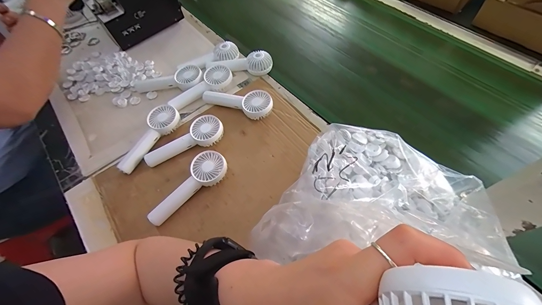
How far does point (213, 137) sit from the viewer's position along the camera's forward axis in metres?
0.430

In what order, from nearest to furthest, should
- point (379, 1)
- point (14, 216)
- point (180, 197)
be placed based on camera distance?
point (180, 197) < point (14, 216) < point (379, 1)

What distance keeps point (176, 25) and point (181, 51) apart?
10.5cm

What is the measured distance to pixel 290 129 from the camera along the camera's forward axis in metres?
0.465

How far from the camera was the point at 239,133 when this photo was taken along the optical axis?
463 millimetres

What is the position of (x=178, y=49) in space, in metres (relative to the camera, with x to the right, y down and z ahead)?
(-0.221, -0.245, 0.585)

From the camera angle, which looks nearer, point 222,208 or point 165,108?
point 222,208

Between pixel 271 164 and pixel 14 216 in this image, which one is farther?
pixel 14 216

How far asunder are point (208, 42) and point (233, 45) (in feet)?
0.278

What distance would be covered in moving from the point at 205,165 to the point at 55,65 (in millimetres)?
415

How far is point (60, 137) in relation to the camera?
1.599 feet

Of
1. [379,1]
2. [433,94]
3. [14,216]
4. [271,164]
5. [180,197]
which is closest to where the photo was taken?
[180,197]

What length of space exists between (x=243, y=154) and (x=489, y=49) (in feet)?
1.956

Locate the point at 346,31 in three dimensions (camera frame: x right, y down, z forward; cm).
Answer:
(19.2, -30.7, 62.1)

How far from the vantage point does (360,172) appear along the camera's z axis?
0.293 meters

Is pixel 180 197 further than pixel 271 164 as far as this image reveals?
No

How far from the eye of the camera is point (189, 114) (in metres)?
0.501

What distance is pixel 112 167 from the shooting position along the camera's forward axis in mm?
439

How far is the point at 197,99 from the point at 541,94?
709 mm

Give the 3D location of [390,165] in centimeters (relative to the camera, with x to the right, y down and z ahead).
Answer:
(14.3, 1.5, 29.4)

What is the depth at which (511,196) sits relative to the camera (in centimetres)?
23.1

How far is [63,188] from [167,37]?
0.417 metres

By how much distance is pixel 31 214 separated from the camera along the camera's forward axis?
57.5 centimetres
